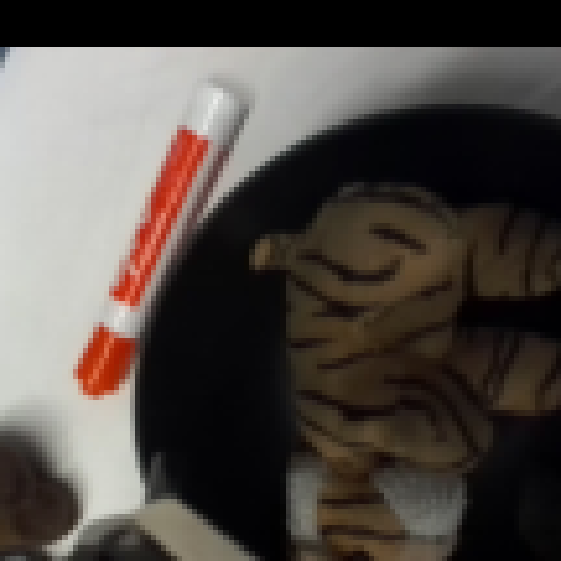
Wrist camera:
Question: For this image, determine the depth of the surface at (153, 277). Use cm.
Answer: I'd estimate 22.9 centimetres.

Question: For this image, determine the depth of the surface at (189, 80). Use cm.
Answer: I'd estimate 23.9 centimetres.

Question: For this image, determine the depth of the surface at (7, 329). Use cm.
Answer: I'd estimate 25.0 centimetres.

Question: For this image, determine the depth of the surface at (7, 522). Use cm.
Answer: I'd estimate 22.5 centimetres.

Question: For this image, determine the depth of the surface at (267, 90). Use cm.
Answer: I'd estimate 23.7 centimetres.

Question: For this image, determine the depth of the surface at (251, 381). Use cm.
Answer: I'd estimate 22.8 centimetres.

